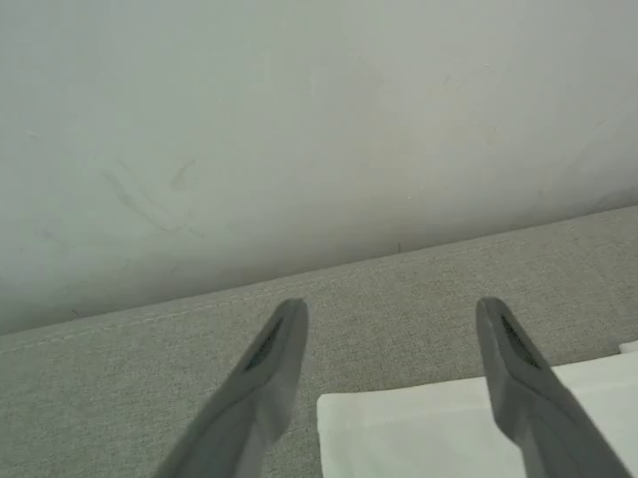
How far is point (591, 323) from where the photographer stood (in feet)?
0.82

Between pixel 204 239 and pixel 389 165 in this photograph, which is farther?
pixel 204 239

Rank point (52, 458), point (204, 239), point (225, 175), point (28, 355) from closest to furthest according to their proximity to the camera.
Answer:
point (52, 458) < point (28, 355) < point (225, 175) < point (204, 239)

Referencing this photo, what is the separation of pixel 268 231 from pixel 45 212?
0.15 meters

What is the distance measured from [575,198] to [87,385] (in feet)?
1.38

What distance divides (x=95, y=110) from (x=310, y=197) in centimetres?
14.8

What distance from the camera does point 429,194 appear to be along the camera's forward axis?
361 millimetres

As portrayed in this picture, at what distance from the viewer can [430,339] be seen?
0.25m

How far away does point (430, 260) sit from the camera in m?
0.29

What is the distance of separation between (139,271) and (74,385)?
0.17 metres

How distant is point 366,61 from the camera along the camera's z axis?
0.24 metres

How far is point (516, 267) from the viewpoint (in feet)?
0.93

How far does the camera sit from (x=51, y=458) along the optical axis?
0.22 m

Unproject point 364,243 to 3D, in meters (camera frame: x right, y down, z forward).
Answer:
(0.043, 0.005, 0.416)

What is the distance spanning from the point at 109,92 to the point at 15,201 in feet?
0.39

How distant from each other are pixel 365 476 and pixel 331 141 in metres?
0.20

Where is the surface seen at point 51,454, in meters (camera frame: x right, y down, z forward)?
(-0.122, 0.100, 0.219)

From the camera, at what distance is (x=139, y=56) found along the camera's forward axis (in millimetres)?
234

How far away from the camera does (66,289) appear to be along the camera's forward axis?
404 millimetres

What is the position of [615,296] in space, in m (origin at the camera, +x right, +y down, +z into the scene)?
(0.203, 0.040, 0.264)

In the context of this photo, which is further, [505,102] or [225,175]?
[225,175]

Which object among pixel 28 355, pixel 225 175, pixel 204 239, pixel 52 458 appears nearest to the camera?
pixel 52 458

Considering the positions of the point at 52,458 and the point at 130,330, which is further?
the point at 130,330
